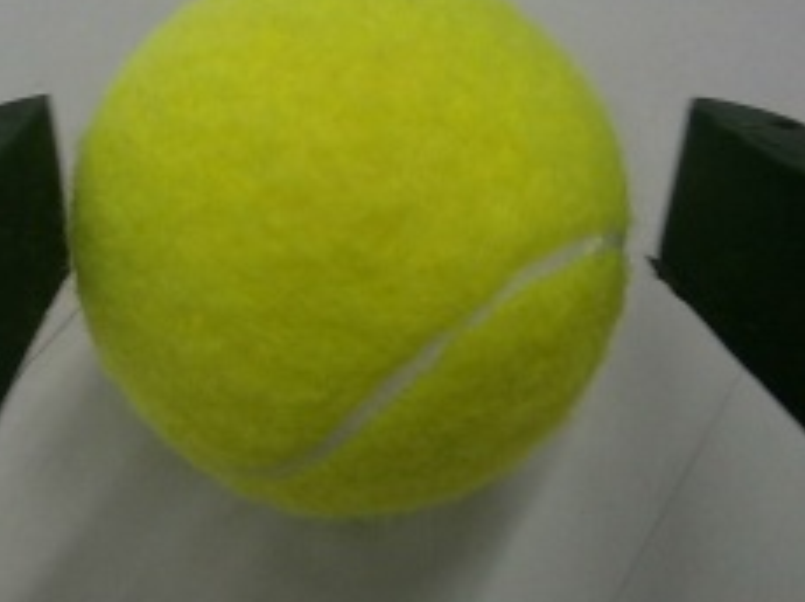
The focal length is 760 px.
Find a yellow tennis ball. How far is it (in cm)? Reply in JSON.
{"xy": [351, 197], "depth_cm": 6.4}
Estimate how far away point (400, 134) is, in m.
0.065
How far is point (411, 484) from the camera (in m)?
0.074
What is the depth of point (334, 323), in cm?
6.4
